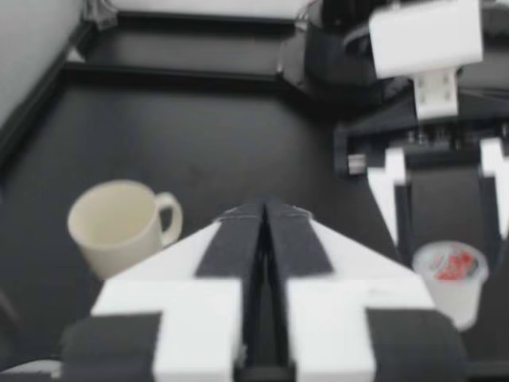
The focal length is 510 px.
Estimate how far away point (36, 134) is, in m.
0.63
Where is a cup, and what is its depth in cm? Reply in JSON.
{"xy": [118, 227], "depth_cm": 47.8}
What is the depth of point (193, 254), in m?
0.08
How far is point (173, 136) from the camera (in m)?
0.62
